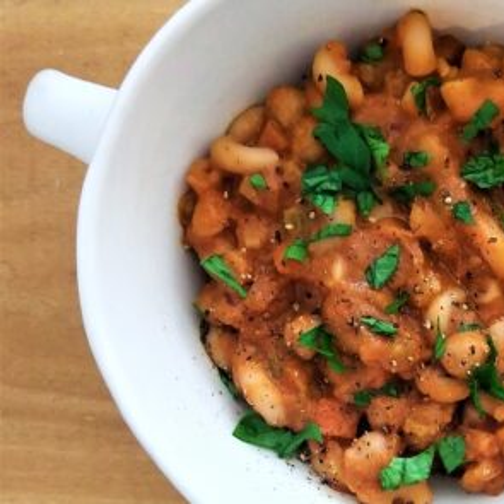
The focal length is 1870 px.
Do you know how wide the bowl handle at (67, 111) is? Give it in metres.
0.016 metres

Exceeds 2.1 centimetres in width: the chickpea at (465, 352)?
No

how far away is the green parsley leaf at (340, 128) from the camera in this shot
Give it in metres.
0.408 metres

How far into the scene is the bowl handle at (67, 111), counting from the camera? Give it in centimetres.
40.1 centimetres

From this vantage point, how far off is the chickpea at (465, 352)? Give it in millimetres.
399 millimetres

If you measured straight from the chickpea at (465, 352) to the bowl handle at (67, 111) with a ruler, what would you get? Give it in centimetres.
10.0 centimetres

